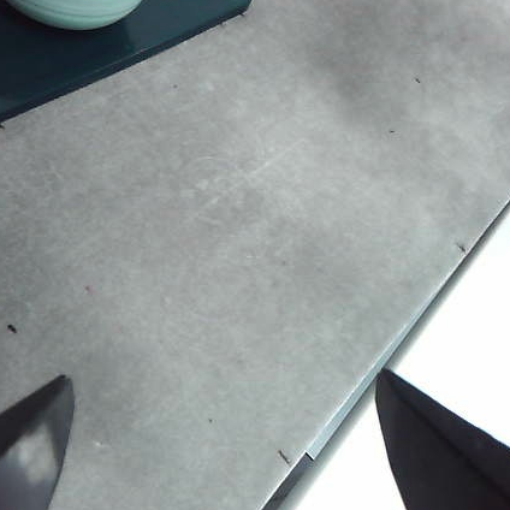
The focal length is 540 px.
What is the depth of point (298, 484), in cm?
29.7
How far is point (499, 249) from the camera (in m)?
0.42
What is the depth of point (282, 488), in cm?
29.3
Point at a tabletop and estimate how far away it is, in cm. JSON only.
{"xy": [230, 233], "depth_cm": 34.6}
